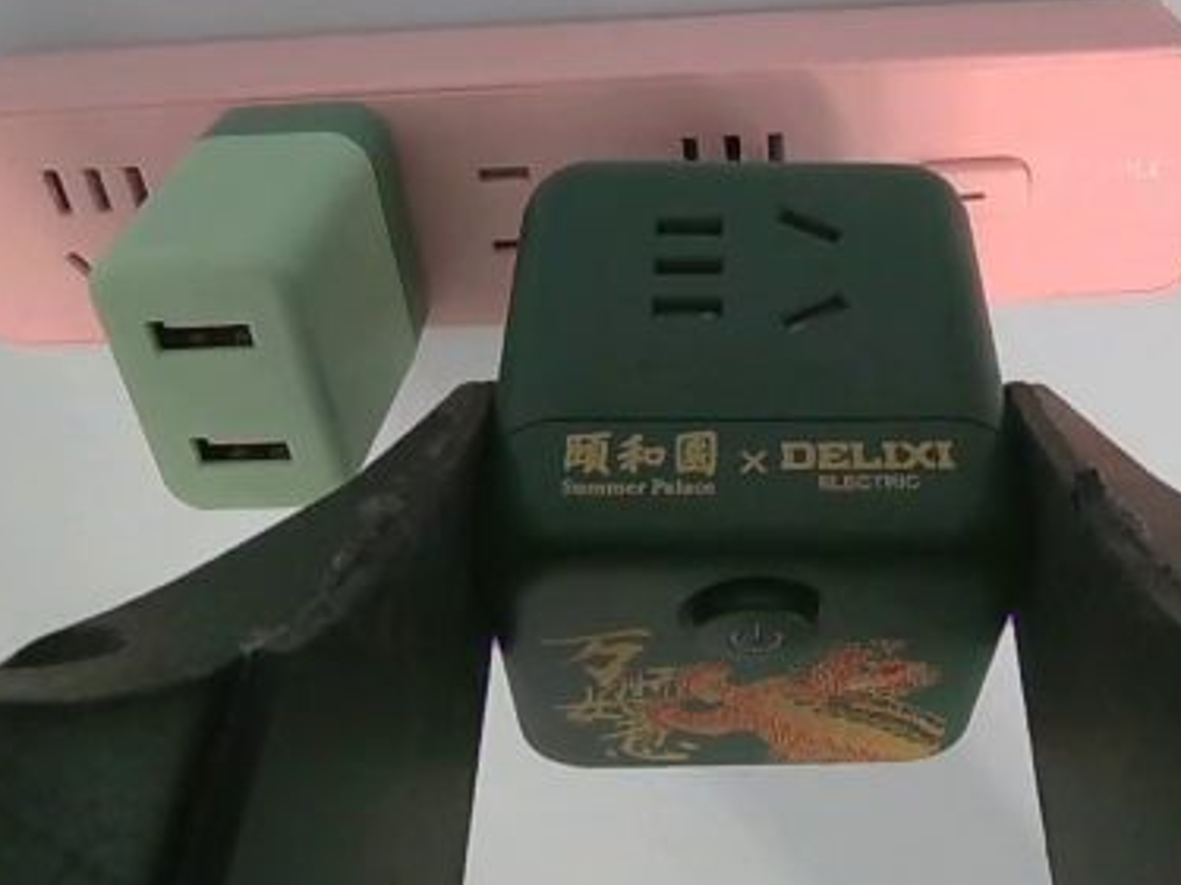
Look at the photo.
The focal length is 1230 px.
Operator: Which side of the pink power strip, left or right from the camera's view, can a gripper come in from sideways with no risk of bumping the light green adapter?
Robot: Right.
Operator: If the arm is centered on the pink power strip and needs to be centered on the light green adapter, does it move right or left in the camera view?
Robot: Left.
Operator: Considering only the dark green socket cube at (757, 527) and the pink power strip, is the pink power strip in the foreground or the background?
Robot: The background.
